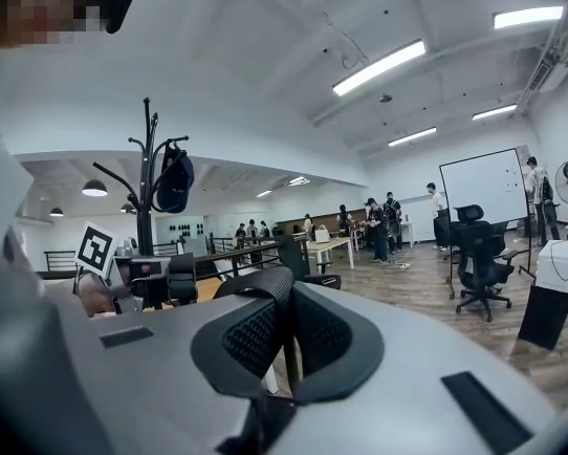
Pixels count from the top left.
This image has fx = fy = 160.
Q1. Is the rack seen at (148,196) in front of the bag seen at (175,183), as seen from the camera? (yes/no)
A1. yes

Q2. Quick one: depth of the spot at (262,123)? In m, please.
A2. 2.257m

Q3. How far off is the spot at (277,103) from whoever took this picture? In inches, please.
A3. 96.8in

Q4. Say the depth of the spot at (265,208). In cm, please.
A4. 595.9cm

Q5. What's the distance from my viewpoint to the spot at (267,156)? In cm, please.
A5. 229.2cm

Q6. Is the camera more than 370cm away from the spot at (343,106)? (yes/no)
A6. no

